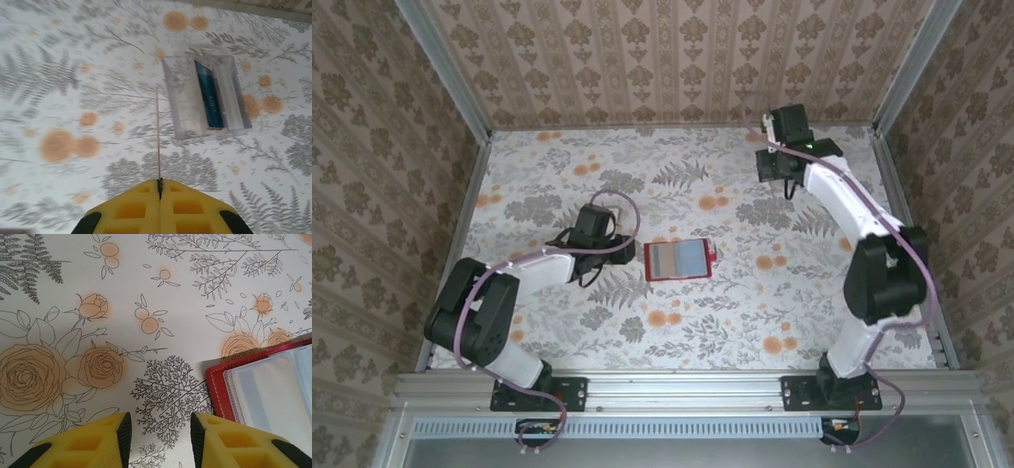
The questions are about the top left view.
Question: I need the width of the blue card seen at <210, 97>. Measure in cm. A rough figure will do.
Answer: Looks like 2 centimetres.

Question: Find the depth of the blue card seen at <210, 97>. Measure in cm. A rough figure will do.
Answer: 23 centimetres.

